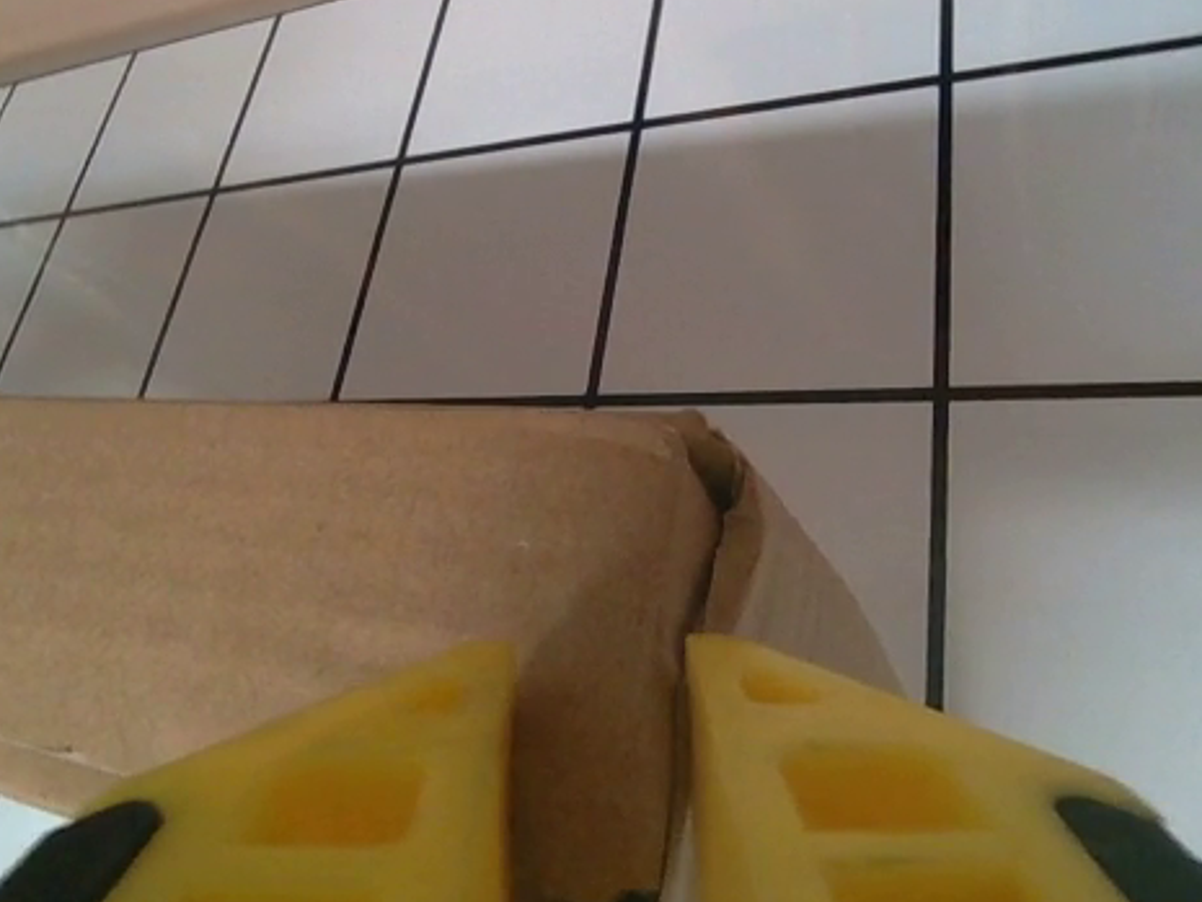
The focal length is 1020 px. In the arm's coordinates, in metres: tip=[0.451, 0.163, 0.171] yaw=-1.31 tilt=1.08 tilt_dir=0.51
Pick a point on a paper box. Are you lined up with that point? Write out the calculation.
Paper box: pixel (143, 544)
Going straight down, the gripper lands at: (603, 697)
Gap right in the image ≈ -0.060 m
Gap up in the image ≈ 0.023 m
Image right, in the arm's axes = (cos(yaw), sin(yaw)) = (cos(-1.31), sin(-1.31)) = (0.258, -0.966)
Image up, in the arm's axes = (-sin(yaw), cos(yaw)) = (0.966, 0.258)
Move = gap right × image right + gap up × image up = -0.060 × (0.258, -0.966) + 0.023 × (0.966, 0.258) = (0.007, 0.064) m
Target = tip + move = (0.451, 0.163) + (0.007, 0.064) = (0.458, 0.227) m
Distance to move = √(0.007² + 0.064²) = 0.064 m
Lined up (within 0.02 m)? 0.064 ≥ 0.02, so no
